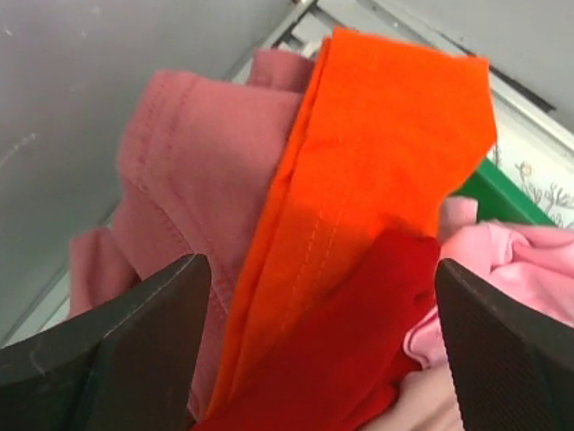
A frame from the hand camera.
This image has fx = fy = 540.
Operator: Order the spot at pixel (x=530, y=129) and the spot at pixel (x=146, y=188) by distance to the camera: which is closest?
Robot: The spot at pixel (x=146, y=188)
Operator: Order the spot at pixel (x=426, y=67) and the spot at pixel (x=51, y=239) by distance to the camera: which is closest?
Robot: The spot at pixel (x=426, y=67)
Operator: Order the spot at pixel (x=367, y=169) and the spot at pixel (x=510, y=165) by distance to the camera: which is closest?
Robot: The spot at pixel (x=367, y=169)
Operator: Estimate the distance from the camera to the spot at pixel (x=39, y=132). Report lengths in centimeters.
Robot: 23.7 cm
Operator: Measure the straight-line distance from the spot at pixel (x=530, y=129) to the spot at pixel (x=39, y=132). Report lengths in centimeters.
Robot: 31.0 cm
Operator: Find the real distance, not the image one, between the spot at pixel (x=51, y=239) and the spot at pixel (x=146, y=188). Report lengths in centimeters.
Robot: 17.0 cm
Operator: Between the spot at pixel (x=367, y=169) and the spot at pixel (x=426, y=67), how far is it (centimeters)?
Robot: 4.8 cm
